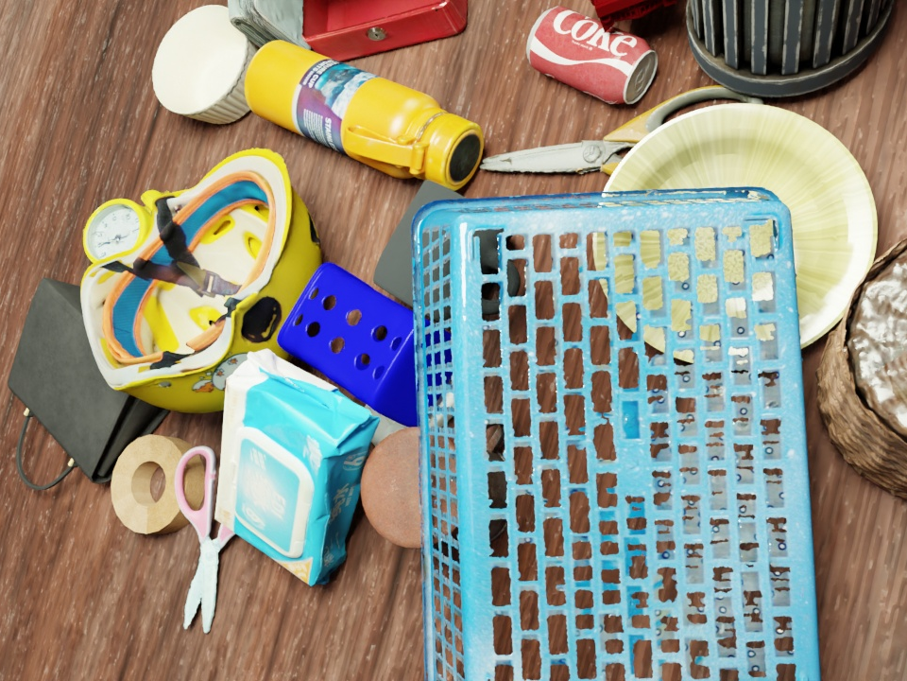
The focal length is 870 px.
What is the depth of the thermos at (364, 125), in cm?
78.1
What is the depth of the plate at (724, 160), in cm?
62.8
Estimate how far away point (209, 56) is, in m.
0.853
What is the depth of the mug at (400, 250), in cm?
70.4
